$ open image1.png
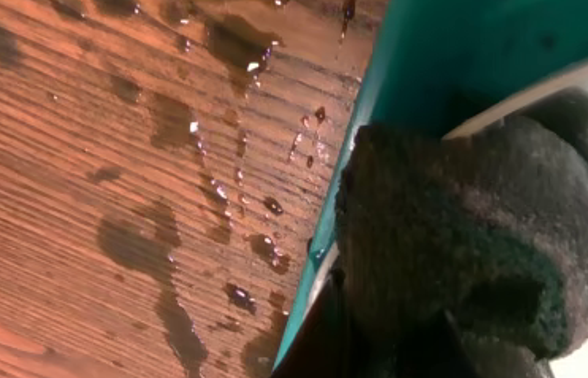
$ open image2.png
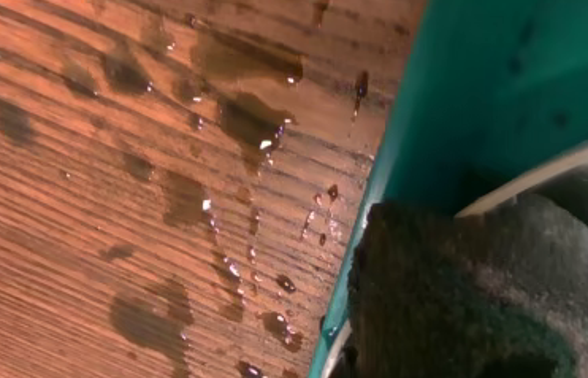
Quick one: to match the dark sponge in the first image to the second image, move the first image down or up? down
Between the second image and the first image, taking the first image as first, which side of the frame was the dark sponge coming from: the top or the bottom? the top
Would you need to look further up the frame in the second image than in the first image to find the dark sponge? no
